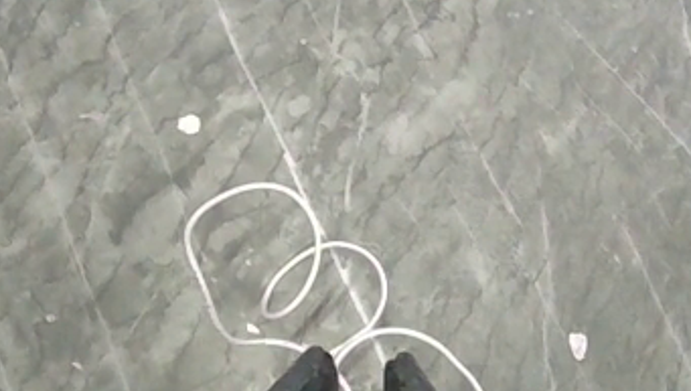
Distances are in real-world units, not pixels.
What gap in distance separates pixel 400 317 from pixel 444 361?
0.02 m

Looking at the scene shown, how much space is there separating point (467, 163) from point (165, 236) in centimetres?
11.8

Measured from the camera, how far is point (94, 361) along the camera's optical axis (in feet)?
0.81

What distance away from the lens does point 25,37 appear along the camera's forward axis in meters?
0.27

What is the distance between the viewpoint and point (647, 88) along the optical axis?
38.3 centimetres

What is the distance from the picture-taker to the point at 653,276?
346 mm

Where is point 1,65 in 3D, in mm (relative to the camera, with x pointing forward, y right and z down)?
(267, -101, -38)

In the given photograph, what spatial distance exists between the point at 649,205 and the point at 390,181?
4.78 inches

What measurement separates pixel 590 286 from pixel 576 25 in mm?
118

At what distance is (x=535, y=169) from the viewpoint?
34.0cm

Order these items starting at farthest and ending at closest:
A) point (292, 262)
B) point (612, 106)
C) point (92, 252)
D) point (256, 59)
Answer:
point (612, 106)
point (256, 59)
point (292, 262)
point (92, 252)

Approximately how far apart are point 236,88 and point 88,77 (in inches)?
1.86

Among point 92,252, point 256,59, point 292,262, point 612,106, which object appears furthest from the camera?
point 612,106

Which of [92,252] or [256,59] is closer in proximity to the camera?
[92,252]

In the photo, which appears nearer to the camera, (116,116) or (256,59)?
(116,116)

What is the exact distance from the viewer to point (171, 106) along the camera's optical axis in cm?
28.5

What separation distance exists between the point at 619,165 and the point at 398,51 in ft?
0.35

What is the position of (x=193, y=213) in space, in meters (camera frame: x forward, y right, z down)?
(0.275, -0.047, 0.006)

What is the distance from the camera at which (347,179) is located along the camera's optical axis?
302 mm

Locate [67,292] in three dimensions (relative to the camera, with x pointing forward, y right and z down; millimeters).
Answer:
(251, -78, 28)

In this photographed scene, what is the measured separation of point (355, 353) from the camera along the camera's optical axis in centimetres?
28.0

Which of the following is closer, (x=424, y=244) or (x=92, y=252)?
(x=92, y=252)

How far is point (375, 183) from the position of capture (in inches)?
12.06
